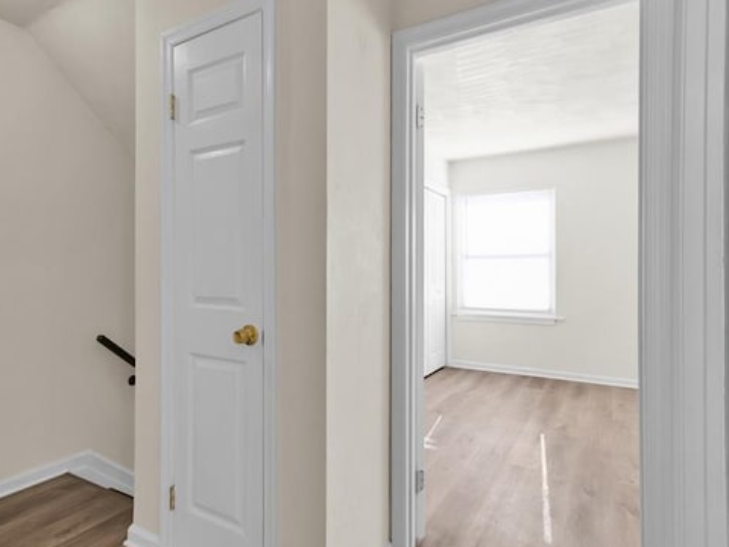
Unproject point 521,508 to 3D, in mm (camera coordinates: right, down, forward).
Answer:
(799, 1210, 2378)

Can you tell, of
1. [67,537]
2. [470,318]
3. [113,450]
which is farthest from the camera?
[470,318]

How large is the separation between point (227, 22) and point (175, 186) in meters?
0.66

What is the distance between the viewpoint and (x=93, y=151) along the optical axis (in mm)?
2511

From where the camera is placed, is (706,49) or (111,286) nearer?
(706,49)

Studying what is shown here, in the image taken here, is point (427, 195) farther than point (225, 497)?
Yes

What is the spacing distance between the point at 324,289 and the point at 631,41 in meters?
2.58

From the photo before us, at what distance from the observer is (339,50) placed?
1499 millimetres

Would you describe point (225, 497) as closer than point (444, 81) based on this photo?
Yes

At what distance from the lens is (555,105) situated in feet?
12.6

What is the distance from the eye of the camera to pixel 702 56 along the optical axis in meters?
0.50

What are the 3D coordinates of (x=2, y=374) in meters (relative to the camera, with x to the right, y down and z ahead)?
(-1.98, 0.55, 2.25)

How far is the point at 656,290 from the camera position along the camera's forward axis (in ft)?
4.67

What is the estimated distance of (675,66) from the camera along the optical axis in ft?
4.48

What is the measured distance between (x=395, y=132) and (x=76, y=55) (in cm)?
188

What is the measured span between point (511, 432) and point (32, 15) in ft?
13.3

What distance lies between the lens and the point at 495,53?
289 cm

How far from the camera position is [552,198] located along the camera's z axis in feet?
17.0

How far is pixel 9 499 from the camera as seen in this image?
87.0 inches

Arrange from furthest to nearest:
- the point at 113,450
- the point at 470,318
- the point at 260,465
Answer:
the point at 470,318
the point at 113,450
the point at 260,465

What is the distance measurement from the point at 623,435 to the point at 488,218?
9.25 ft

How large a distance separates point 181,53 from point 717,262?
1.89 m

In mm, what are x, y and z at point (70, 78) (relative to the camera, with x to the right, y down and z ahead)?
(-1728, -1147, 2456)
